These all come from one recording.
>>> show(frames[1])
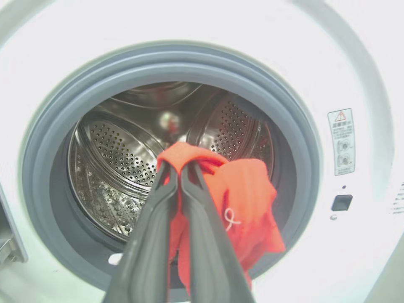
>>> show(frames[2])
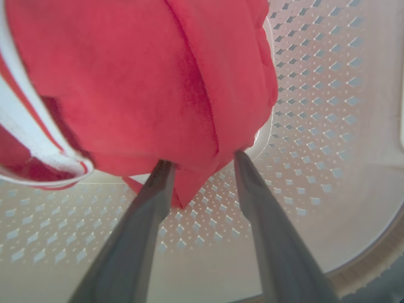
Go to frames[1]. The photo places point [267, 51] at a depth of 18.7 centimetres.
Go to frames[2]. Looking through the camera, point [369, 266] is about 10.5 centimetres away.
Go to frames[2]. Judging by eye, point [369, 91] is 13.5 centimetres from the camera.
